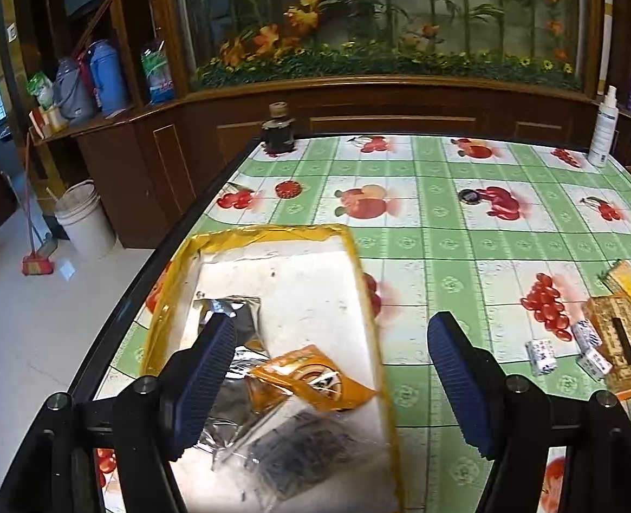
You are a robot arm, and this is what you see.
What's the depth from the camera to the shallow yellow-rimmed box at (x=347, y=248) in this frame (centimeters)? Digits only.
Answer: 35.2
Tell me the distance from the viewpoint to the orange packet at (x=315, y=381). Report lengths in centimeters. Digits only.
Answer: 24.7
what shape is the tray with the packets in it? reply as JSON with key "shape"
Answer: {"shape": "rectangular"}
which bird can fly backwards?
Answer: Hummingbird
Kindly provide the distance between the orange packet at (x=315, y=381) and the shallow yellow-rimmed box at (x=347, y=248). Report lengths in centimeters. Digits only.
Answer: 15.2
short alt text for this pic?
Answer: Gripper over packets on a fruit-print tablecloth
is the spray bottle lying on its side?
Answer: No, it's upright
